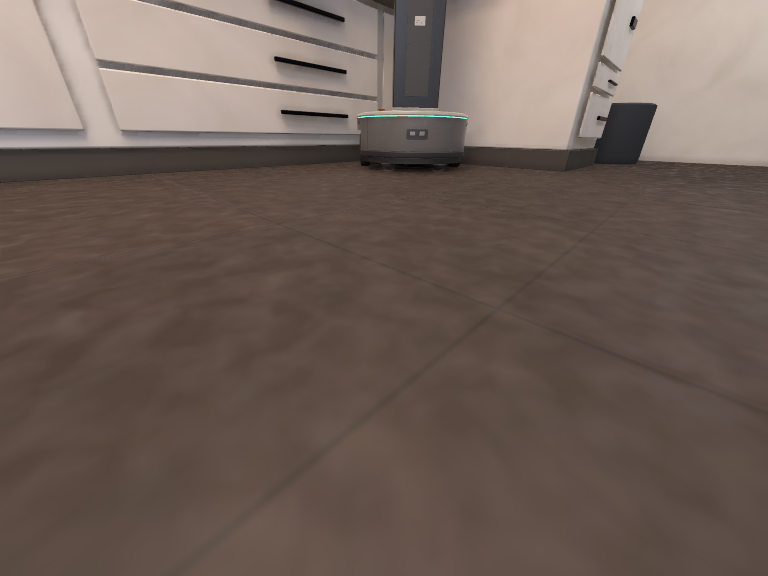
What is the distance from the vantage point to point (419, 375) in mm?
215

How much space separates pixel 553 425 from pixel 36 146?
164.8cm

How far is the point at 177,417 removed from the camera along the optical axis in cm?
18.0

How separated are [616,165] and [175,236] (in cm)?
253.1

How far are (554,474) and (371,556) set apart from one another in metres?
0.10

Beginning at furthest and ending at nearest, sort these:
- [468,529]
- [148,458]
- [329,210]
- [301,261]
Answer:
[329,210] → [301,261] → [148,458] → [468,529]

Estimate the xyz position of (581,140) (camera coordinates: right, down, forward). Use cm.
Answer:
(111.5, -83.3, 166.3)

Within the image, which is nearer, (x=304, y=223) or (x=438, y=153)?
(x=304, y=223)

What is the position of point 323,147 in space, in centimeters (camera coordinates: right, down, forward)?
(-37.0, -85.9, 180.1)

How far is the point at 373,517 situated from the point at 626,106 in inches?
106.83

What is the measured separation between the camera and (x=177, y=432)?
0.17 metres

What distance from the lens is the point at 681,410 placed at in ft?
0.62

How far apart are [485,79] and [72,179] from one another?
1990 millimetres

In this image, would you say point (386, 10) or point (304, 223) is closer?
point (304, 223)

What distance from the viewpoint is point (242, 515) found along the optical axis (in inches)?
5.29

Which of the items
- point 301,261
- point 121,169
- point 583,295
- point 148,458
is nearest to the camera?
point 148,458

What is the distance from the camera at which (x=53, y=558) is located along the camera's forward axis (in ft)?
0.39

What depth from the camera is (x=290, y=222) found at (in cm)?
58.6

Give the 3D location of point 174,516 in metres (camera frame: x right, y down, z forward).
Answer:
(-0.095, 0.104, 0.134)

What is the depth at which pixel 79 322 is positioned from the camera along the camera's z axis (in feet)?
0.88

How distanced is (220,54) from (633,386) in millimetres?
1760

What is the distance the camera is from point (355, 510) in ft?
0.45
